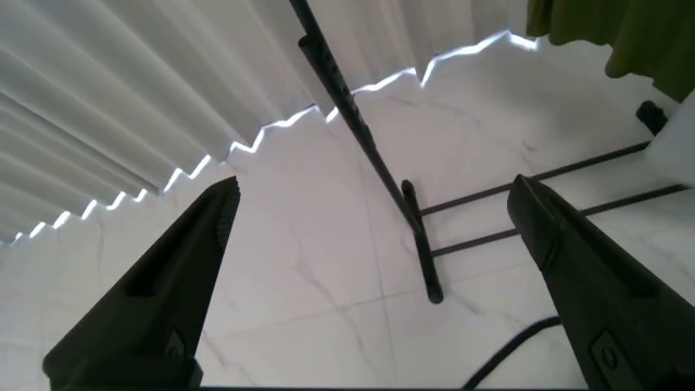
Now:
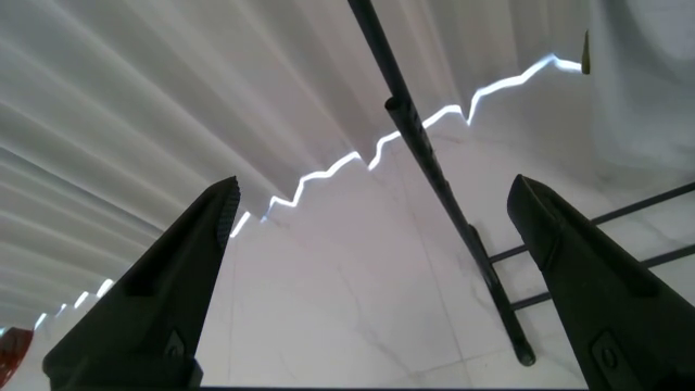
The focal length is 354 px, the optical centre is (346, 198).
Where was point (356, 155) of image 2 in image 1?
[315, 108]
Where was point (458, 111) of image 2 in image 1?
[413, 73]
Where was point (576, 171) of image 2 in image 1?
[507, 138]
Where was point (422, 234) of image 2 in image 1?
[366, 186]
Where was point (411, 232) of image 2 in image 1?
[355, 184]
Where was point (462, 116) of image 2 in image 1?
[416, 79]
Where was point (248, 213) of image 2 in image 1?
[208, 156]
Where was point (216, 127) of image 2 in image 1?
[174, 65]
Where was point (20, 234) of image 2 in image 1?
out of view
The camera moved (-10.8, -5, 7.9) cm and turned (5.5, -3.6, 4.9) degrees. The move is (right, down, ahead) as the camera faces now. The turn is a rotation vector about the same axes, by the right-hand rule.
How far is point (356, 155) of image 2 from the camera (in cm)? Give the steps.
Match in image 1: (315, 108)
Lens distortion: small
Corrected for the turn = (315, 108) rotated by (-5.5, 3.6, -4.9) degrees = (332, 146)
Shift in x = 332 - 356 = -24 px
Pixels from centre = 332 - 346 = -14 px
Depth = (focal length * move right - pixels from centre * move ahead) / shift = (354 * (-10.8) - (-14) * 7.9) / (-24) = (-3823.2 - (-110.6)) / (-24) = -3712.6 / (-24) = 154.7 cm
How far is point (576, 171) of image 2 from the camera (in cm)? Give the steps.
Match in image 1: (507, 138)
Lens distortion: small
Corrected for the turn = (507, 138) rotated by (-5.5, 3.6, -4.9) degrees = (528, 157)
Shift in x = 528 - 576 = -48 px
Pixels from centre = 528 - 346 = 182 px
Depth = (focal length * move right - pixels from centre * move ahead) / shift = (354 * (-10.8) - 182 * 7.9) / (-48) = (-3823.2 - 1437.8) / (-48) = -5261 / (-48) = 109.6 cm
